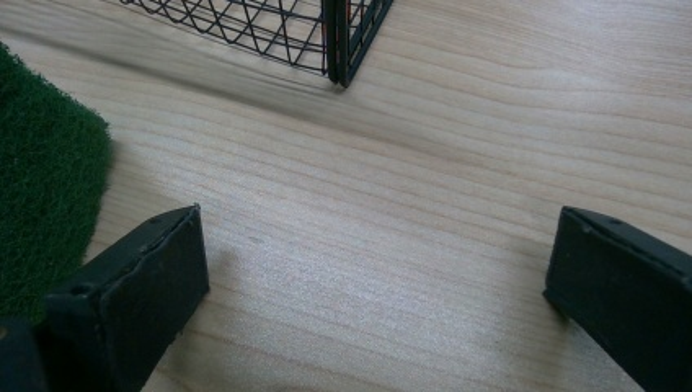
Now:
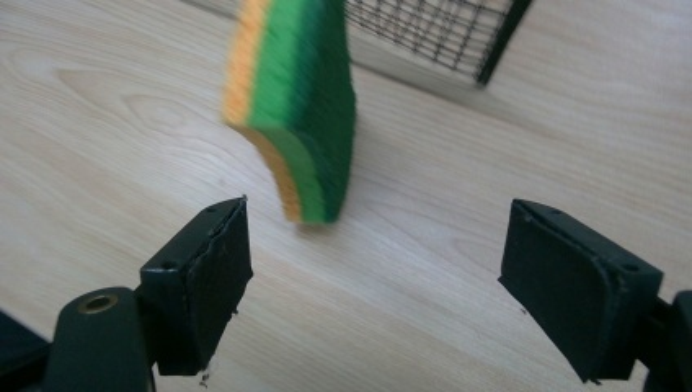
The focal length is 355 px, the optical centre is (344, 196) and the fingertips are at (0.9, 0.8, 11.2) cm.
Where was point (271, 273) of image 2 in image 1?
out of view
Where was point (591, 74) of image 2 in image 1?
[510, 62]
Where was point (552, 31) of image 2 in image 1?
[445, 7]
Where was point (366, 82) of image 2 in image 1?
[151, 95]
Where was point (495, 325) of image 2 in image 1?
out of view
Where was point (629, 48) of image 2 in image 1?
[556, 25]
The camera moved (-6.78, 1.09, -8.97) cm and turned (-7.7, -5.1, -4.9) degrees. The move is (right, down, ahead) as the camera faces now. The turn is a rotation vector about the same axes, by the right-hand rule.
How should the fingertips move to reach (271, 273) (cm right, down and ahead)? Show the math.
Same point in image 1: out of view, so can't triangulate
Depth by eye ~ 18.2 cm
Right of the camera = (x - centre x) * depth / focal length = (271 - 344) * 18.2 / 355 = -3.7 cm
Down from the camera = (y - centre y) * depth / focal length = (273 - 196) * 18.2 / 355 = 3.9 cm
Offset = (right, down, depth) - fingertips = (-3.7, 3.9, 18.2) - (0.9, 0.8, 11.2) = (-4.6, 3.1, 7.0) cm
Would the fingertips close on that exact spot? no
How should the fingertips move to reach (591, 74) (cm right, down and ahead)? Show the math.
Same point in image 1: (510, 62)
Lens distortion: small
Corrected for the turn = (510, 62) rotated by (7.7, 5.1, 4.9) degrees = (577, 14)
Parallax in y = 14 - 74 = -60 px
Pixels from centre = 14 - 196 = -182 px
Depth = (focal length * move down - pixels from centre * move ahead) / parallax = (355 * 1.09 - (-182) * (-8.97)) / (-60) = (386.95 - 1632.54) / (-60) = -1245.59 / (-60) = 20.8 cm
Right of the camera ~ 14.7 cm
Down from the camera ~ -7.2 cm
Offset = (right, down, depth) - fingertips = (14.7, -7.2, 20.8) - (0.9, 0.8, 11.2) = (13.8, -8.0, 9.6) cm
Would the fingertips close on that exact spot? no
